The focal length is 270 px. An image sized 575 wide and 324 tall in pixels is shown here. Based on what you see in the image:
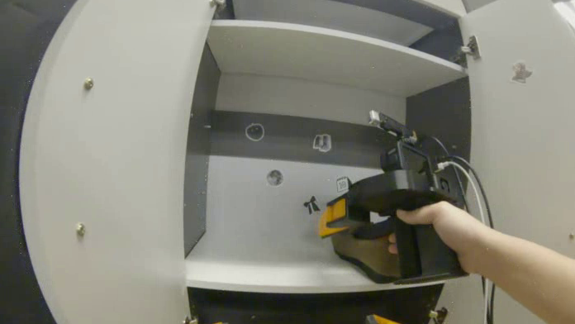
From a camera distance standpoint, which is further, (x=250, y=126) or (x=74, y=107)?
(x=250, y=126)

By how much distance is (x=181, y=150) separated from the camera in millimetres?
326

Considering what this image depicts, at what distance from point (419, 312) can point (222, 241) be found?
471 millimetres

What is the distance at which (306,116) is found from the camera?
0.613 m

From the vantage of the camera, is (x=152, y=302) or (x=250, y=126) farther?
(x=250, y=126)

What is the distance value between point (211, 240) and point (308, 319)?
11.84 inches

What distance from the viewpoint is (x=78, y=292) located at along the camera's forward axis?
0.351 feet

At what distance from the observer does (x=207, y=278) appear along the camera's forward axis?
1.146 ft

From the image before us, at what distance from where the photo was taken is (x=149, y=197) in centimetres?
23.6

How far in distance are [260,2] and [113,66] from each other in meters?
0.484

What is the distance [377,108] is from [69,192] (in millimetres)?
647

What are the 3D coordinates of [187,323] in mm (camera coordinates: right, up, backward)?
(-165, -288, -325)

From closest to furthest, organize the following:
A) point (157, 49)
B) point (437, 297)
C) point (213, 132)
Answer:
point (157, 49) → point (437, 297) → point (213, 132)

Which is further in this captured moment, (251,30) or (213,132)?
(213,132)

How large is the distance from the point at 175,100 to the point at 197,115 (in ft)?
0.547

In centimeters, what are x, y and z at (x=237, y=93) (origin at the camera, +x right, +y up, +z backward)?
(-11.7, 18.5, -59.9)

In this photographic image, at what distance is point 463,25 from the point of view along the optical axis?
1.283 feet

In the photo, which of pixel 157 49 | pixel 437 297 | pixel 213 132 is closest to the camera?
pixel 157 49

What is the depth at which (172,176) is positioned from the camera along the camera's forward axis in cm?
29.9

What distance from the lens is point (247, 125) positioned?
0.601 metres

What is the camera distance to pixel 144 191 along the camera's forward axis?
22.6 cm

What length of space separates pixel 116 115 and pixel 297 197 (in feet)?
1.600

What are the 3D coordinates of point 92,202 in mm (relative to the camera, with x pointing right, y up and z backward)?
(-130, -26, -138)
